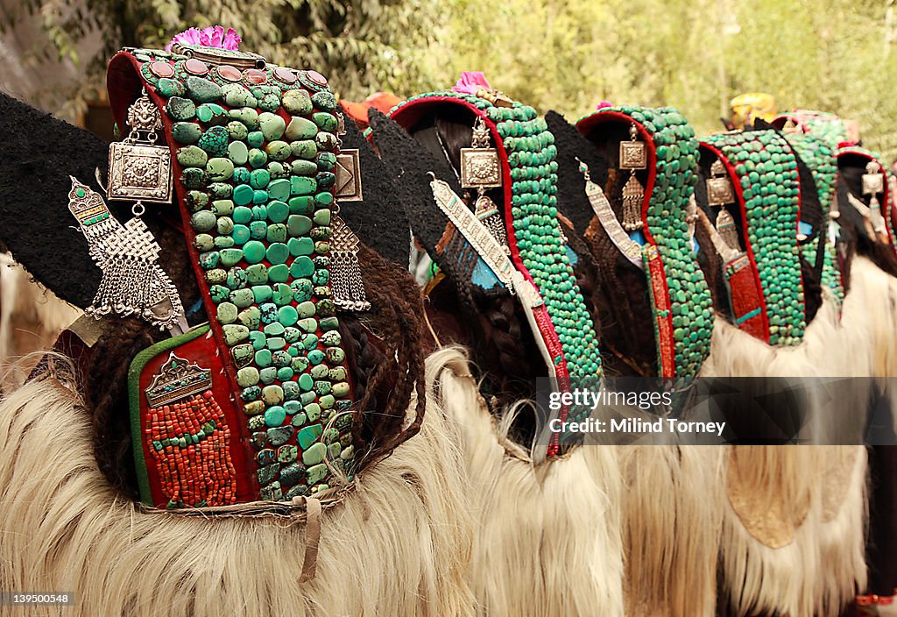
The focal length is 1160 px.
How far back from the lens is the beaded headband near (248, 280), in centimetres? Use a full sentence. The distance between the lens and the beaded headband near (248, 280) is 97.6 cm.
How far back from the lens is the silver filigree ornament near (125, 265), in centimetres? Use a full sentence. The distance between the lens and the silver filigree ornament near (125, 265) is 95.9 cm.
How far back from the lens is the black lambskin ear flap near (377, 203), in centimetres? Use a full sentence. The distance between the lens and the black lambskin ear flap near (377, 203) is 112.9 cm.
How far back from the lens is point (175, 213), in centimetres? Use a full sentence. The distance between the lens and point (175, 213) is 98.8 cm.
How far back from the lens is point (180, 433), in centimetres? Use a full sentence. The distance between the lens and point (180, 433) is 95.8 cm.
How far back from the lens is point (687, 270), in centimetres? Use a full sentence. The distance between the lens and point (687, 270) is 151.6 cm.
